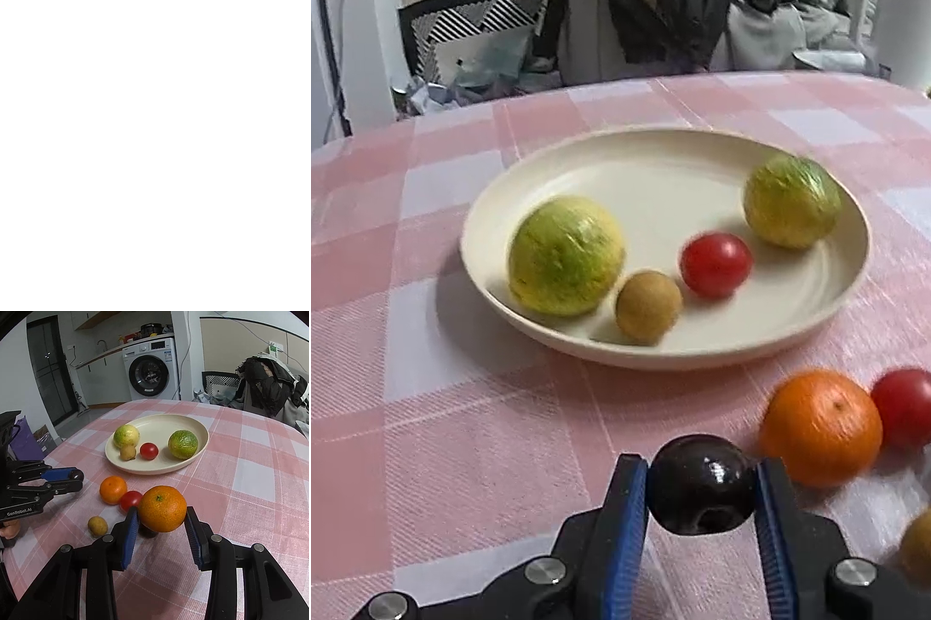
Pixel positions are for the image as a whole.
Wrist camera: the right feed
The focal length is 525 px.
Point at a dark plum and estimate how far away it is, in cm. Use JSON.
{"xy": [703, 496], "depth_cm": 11.2}
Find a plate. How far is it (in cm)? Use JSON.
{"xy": [651, 193], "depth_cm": 29.2}
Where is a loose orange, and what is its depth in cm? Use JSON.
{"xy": [823, 429], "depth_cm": 15.4}
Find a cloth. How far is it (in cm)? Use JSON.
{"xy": [715, 401], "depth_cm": 19.6}
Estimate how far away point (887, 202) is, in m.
0.318
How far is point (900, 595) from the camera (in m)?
0.071
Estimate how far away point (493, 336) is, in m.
0.214
